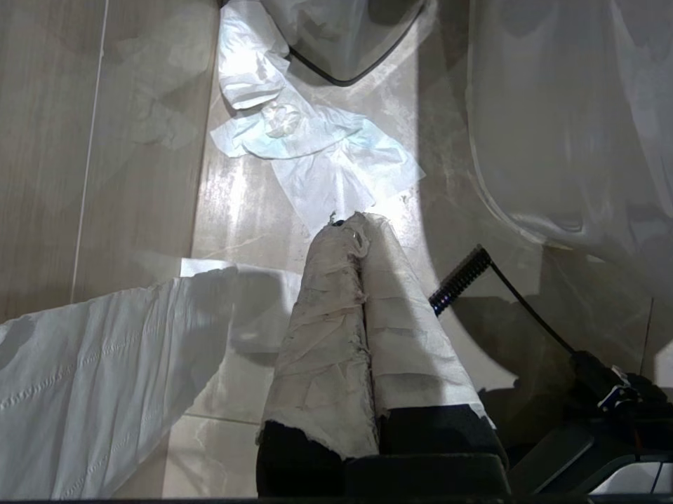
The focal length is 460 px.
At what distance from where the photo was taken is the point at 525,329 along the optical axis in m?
0.606

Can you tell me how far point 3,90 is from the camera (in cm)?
21.5

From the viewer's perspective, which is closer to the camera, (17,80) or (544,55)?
(17,80)

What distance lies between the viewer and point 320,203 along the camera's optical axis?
579mm

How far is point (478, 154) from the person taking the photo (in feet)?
1.916

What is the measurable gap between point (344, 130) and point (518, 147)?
8.06 inches

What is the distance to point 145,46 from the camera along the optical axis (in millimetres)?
364

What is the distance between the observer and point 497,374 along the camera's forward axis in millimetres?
606

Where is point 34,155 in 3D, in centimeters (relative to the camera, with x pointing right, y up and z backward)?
(-16.8, 5.4, -24.4)

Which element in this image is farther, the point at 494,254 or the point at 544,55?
the point at 494,254

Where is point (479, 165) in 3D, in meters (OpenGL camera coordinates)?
(0.181, 0.110, -0.591)

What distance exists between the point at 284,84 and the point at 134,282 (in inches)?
11.61

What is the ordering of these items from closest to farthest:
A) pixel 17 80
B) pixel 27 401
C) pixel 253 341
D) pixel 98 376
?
pixel 27 401 < pixel 98 376 < pixel 17 80 < pixel 253 341

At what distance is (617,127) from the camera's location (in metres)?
0.298

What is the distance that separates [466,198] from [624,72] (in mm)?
324

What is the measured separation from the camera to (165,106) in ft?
1.397

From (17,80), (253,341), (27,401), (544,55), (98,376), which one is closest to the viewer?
(27,401)

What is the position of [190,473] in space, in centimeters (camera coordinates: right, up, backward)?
(-19.1, -29.0, -58.1)

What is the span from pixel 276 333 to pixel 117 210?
0.277 meters

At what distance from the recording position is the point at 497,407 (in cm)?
60.9

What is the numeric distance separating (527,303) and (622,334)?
13.2cm

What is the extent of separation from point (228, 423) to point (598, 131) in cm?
51.5

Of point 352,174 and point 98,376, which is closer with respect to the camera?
point 98,376
